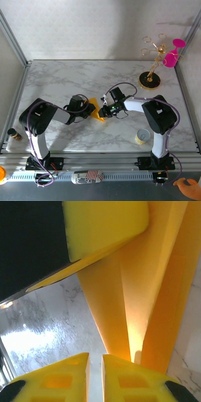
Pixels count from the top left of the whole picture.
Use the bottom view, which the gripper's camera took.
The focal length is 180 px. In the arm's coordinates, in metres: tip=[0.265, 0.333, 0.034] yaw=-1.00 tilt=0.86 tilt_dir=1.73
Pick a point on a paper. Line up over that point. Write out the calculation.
Paper: pixel (150, 295)
Where the gripper would land: (121, 350)
Offset right in the image ~ 0.019 m
Offset up in the image ~ 0.035 m
Image right, in the arm's axes = (cos(yaw), sin(yaw)) = (cos(-1.00), sin(-1.00)) = (0.540, -0.841)
Image up, in the arm's axes = (-sin(yaw), cos(yaw)) = (0.841, 0.540)
Move = offset right * image right + offset up * image up = 0.019 * (0.540, -0.841) + 0.035 * (0.841, 0.540) = (0.040, 0.003) m
Target = tip + move = (0.265, 0.333) + (0.040, 0.003) = (0.305, 0.336) m
Distance to move = sqrt(0.040**2 + 0.003**2) = 0.040 m
Already lined up (within 0.02 m)? 0.040 >= 0.02, so no
